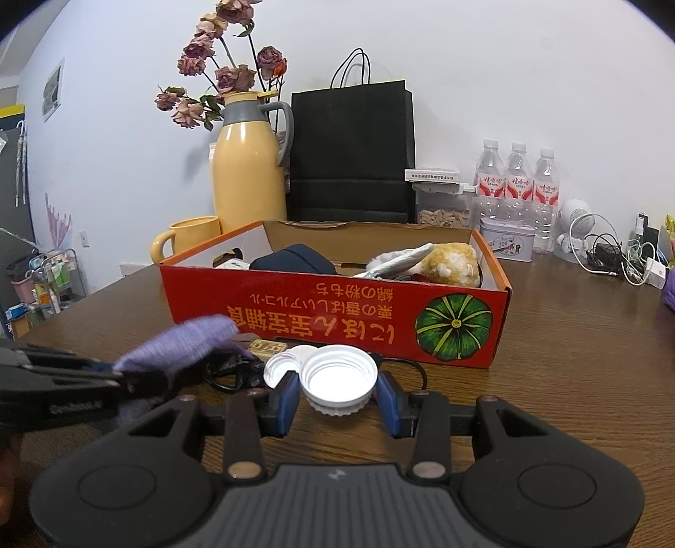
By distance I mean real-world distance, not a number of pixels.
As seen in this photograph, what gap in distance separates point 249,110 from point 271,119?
142 millimetres

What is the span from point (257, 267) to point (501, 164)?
551 mm

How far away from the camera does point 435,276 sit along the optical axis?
0.300 m

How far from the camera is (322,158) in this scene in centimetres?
59.7

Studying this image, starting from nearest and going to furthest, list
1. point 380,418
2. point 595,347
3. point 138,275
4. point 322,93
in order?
1. point 380,418
2. point 595,347
3. point 138,275
4. point 322,93

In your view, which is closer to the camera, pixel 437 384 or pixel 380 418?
pixel 380 418

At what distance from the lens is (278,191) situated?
0.556m

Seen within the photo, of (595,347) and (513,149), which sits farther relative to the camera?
(513,149)

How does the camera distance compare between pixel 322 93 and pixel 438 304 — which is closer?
pixel 438 304

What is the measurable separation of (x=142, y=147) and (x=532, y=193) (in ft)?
3.992

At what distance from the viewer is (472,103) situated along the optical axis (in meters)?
0.527

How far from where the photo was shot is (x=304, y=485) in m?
0.052

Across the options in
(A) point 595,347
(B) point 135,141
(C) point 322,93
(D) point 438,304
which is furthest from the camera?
(B) point 135,141

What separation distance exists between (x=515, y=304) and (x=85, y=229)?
1.807 meters

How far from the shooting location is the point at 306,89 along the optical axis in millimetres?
635

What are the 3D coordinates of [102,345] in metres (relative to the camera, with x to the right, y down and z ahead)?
(-0.266, 0.047, 0.279)

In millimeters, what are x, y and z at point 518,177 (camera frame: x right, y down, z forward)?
(368, -258, 525)

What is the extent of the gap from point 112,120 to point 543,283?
1.516 meters

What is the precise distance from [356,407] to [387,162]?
0.520 metres

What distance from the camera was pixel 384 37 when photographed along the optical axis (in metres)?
0.518

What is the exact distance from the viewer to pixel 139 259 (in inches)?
43.36

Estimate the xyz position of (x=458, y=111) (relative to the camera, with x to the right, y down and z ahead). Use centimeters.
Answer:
(25.9, -41.5, 54.7)

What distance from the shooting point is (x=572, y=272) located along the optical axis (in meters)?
0.457
